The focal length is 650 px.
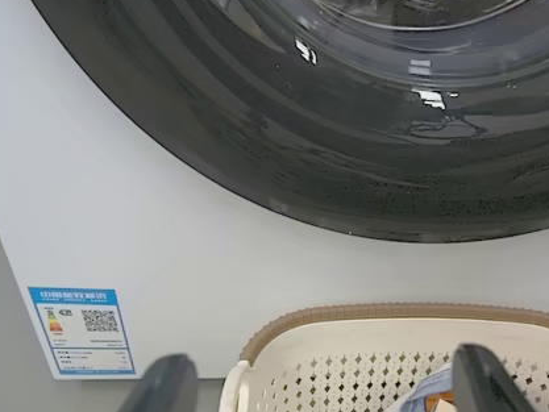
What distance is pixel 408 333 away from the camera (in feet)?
1.612

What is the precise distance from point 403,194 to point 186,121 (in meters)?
0.137

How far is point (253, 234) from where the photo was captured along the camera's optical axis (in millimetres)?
465

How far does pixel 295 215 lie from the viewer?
415 mm

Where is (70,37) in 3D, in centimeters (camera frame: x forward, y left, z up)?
(34.8, 10.3, 8.4)

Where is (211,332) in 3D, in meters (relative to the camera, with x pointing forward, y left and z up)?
(0.529, 0.051, -0.104)

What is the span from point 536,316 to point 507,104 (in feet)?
0.604

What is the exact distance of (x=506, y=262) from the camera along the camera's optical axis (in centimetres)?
48.1

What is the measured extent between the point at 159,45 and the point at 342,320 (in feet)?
0.786

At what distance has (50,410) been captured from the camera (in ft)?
1.843

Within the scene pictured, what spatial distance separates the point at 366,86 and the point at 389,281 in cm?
17.2

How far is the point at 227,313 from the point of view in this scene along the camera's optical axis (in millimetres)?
514

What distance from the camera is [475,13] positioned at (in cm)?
40.1

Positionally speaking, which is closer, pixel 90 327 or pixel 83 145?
pixel 83 145

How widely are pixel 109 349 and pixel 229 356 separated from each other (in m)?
0.097

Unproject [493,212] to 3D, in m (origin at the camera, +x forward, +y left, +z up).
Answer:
(0.403, -0.138, -0.005)

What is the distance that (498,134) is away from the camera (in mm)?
375

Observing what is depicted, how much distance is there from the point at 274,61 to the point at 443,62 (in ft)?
0.360

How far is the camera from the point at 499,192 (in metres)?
0.394
